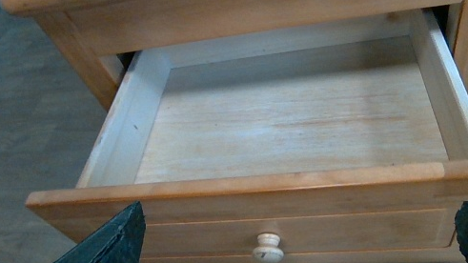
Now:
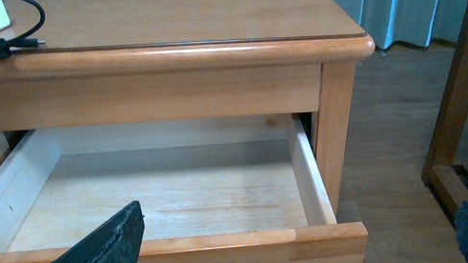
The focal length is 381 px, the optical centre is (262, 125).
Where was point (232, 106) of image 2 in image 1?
[350, 5]
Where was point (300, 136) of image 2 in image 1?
[434, 35]
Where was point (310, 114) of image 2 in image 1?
[448, 6]
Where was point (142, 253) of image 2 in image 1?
[268, 189]
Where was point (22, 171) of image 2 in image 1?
[139, 91]
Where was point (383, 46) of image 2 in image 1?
out of view
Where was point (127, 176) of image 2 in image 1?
[237, 88]
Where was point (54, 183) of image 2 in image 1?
[169, 98]
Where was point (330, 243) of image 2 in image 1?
out of view
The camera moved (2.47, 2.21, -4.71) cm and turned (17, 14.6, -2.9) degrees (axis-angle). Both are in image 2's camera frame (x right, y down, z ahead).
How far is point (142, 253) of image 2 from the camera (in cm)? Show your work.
Same point in image 1: (268, 189)
Lens distortion: small
Corrected for the turn = (268, 189) rotated by (-17, -14.6, 2.9) degrees = (157, 318)
Disparity in y = 318 - 253 = 65 px
Pixels from centre = 318 - 125 = 193 px
Depth = (focal length * move down - pixels from centre * move ahead) / disparity = (381 * 2.21 - 193 * (-4.71)) / 65 = (842.01 - (-909.03)) / 65 = 1751.04 / 65 = 26.9 cm
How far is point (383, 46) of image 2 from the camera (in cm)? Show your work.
Same point in image 1: out of view, so can't triangulate
Depth: about 166.2 cm
